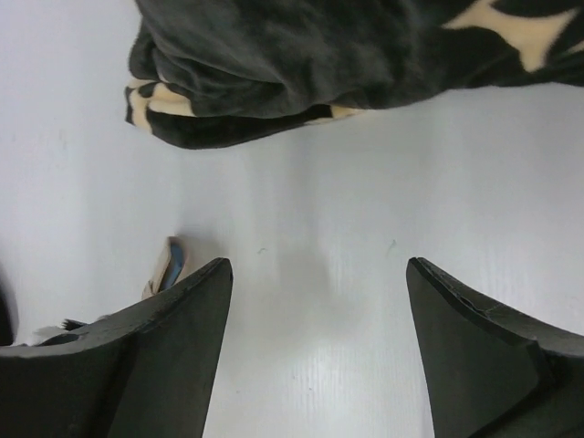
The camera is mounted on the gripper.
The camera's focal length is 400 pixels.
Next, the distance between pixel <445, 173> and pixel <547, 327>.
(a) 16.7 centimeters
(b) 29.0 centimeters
(b)

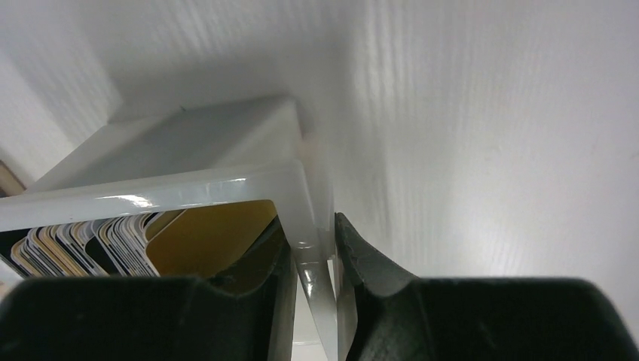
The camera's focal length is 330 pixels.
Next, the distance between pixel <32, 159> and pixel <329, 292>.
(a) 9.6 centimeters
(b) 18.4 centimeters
(b)

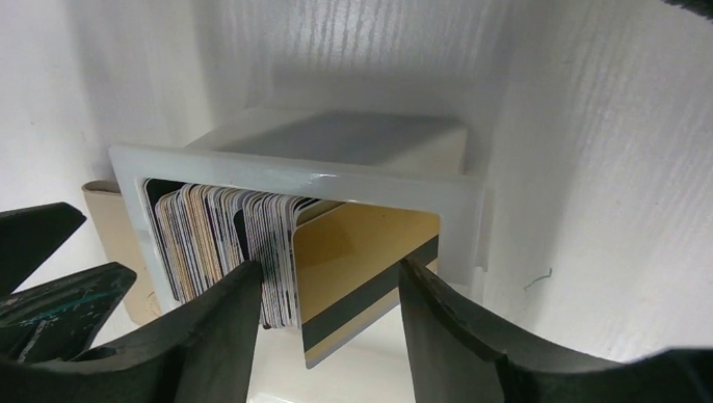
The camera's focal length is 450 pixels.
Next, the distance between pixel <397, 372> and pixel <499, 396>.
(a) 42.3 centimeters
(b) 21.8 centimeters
(b)

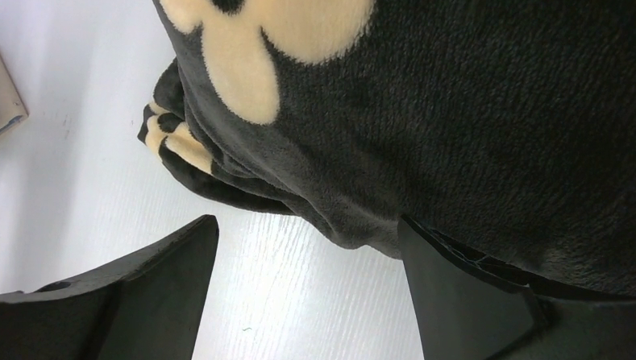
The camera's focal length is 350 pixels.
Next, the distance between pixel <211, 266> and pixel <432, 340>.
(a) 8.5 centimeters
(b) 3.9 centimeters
(a)

